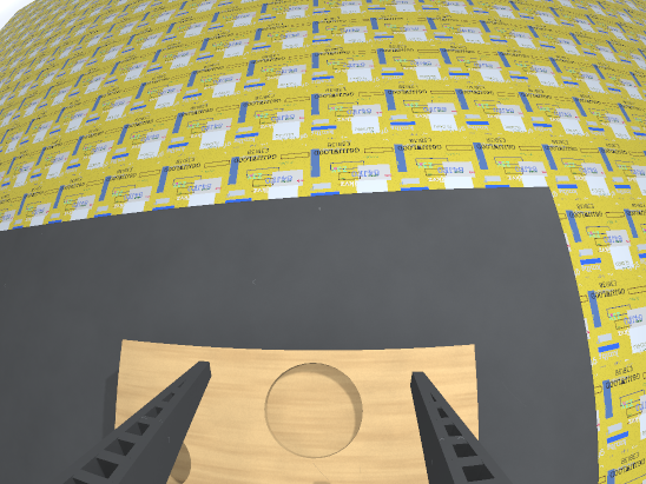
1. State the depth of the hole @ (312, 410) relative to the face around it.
Around 0.5 cm.
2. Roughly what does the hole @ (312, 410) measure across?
Around 5.2 cm.
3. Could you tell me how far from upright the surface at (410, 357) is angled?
Around 90 degrees.
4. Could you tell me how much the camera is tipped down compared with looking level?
Around 65 degrees.
